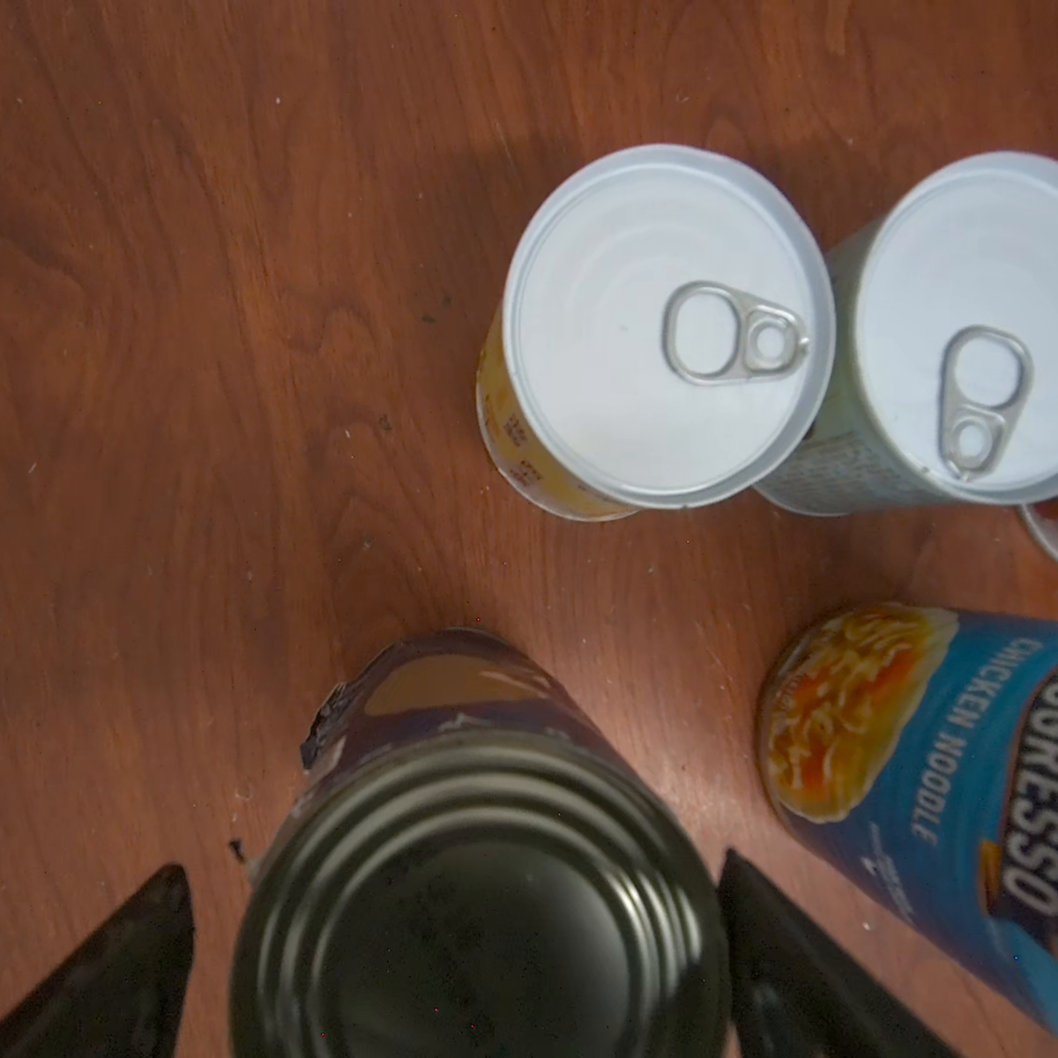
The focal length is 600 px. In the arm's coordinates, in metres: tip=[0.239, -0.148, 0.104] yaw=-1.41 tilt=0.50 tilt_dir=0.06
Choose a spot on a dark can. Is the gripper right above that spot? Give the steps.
Dark can: pixel (481, 925)
Going straight down, the gripper lands at: (448, 896)
Error right in the picture ~ 0.004 m
Error up in the picture ~ 0.003 m
Picture right, in the arm's axes = (cos(yaw), sin(yaw)) = (cos(-1.41), sin(-1.41)) = (0.160, -0.987)
Picture up, in the arm's axes = (-sin(yaw), cos(yaw)) = (0.987, 0.160)
Move = error right * picture right + error up * picture up = 0.004 * (0.160, -0.987) + 0.003 * (0.987, 0.160) = (0.004, -0.003) m
Goal = tip + move = (0.239, -0.148) + (0.004, -0.003) = (0.243, -0.151) m
Length of the move = sqrt(0.004**2 + (-0.003)**2) = 0.005 m
Lined up (within 0.02 m)? 0.005 < 0.02, so yes
